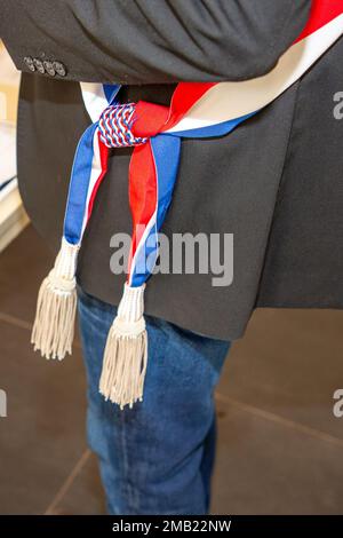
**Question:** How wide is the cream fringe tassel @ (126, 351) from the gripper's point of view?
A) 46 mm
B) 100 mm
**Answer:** A

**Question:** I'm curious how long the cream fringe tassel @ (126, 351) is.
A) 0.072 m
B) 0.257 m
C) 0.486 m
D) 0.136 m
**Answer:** D

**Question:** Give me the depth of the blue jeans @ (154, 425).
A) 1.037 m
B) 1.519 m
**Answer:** B

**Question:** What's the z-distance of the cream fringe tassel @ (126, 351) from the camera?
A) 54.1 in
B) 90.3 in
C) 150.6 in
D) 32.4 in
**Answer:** A

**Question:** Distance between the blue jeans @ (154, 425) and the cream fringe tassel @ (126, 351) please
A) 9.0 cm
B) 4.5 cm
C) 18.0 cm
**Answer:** C

